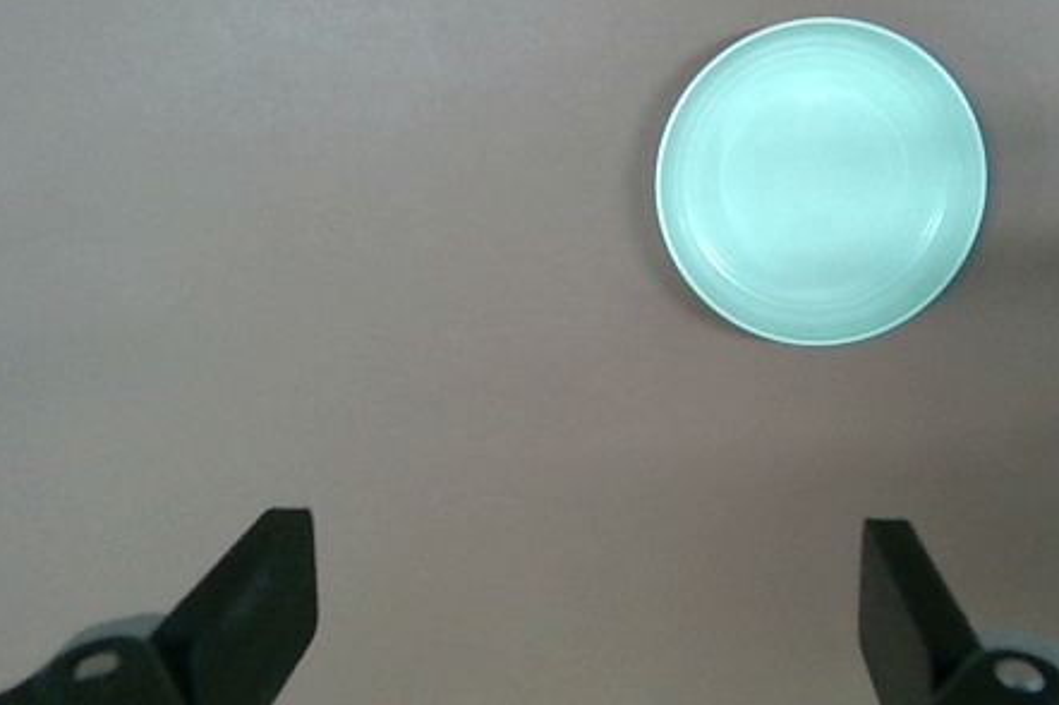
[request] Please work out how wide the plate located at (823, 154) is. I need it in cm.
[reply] About 18 centimeters
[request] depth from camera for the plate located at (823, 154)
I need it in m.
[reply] About 0.54 meters
